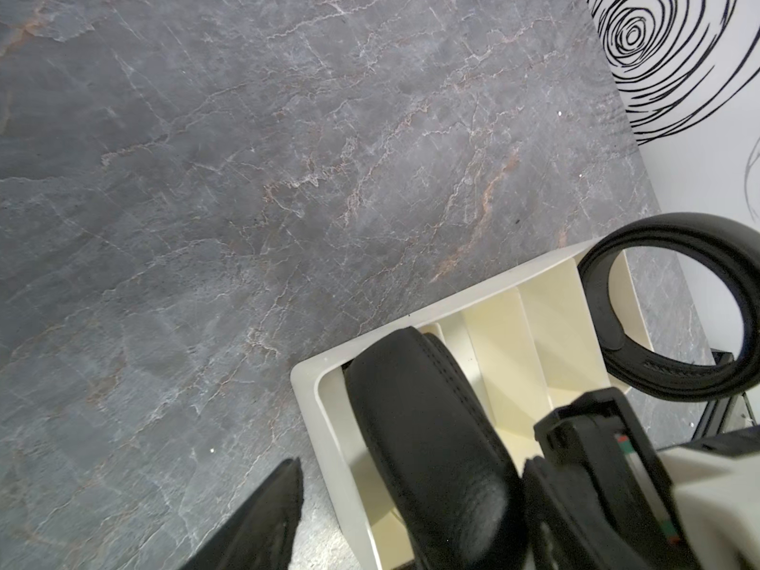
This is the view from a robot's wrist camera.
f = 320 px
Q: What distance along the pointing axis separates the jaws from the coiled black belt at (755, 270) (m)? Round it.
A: Around 0.10 metres to go.
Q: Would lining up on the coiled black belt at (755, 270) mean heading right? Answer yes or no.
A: Yes.
